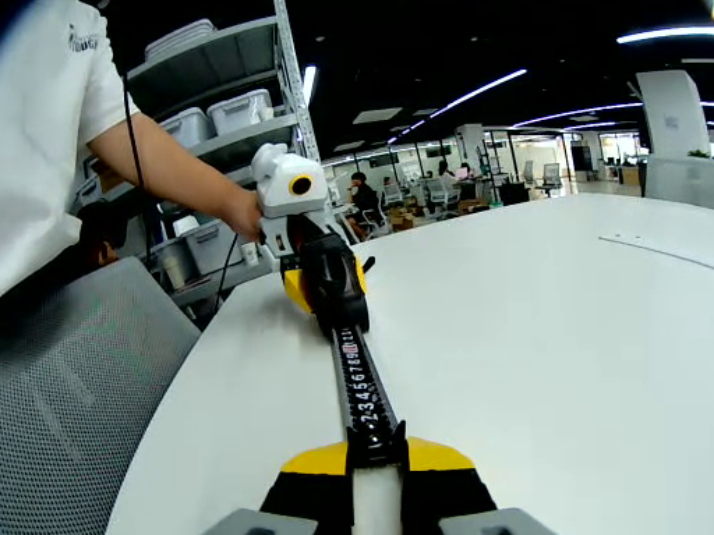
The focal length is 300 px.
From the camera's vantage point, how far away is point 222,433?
15.6 centimetres

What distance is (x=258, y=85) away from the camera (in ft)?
4.995

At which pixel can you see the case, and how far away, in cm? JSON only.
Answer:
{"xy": [331, 283], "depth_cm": 24.0}

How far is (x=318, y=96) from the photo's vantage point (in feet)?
13.425

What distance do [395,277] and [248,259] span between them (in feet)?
3.180

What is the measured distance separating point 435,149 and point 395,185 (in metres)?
1.200

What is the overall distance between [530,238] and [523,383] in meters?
0.335

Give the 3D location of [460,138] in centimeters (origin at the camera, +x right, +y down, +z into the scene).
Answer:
(207.3, -273.3, 544.5)

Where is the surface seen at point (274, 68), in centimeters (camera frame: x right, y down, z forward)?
(-51.0, -119.5, 142.0)

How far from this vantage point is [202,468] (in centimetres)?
12.6

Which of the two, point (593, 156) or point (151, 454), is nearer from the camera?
point (151, 454)

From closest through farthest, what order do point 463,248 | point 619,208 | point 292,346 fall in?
point 292,346 → point 463,248 → point 619,208

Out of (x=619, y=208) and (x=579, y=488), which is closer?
(x=579, y=488)

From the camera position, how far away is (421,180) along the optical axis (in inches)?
216.26

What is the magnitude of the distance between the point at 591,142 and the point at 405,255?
7.114m

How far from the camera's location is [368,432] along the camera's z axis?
0.374 feet

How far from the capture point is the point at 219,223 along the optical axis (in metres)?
1.272

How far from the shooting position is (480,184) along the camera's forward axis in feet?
16.330

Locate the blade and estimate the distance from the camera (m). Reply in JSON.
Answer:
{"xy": [363, 397], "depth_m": 0.142}
